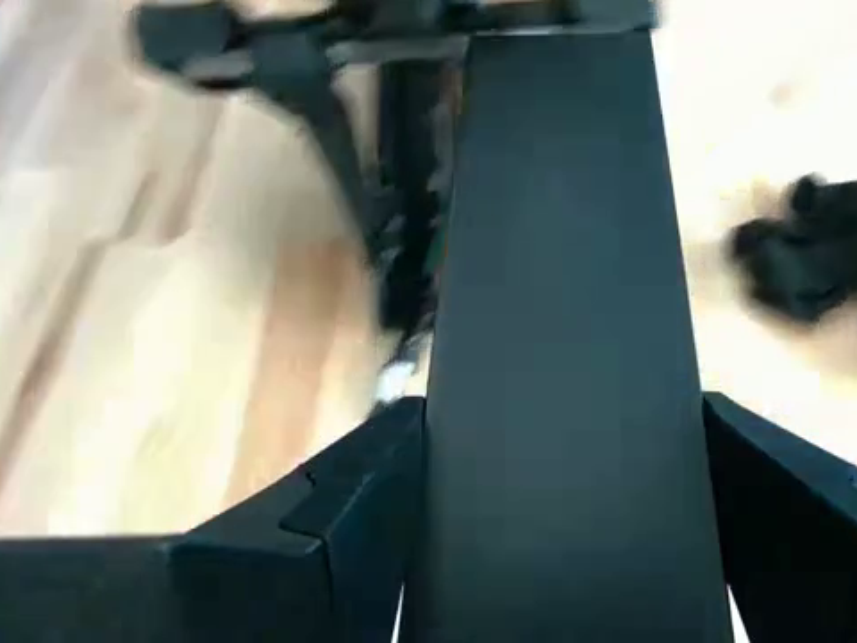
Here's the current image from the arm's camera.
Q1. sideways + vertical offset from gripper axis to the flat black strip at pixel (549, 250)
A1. Left: 0.3 centimeters and up: 3.1 centimeters

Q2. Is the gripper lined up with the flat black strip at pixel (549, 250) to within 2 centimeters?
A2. No

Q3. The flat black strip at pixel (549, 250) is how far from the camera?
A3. About 10.7 centimeters

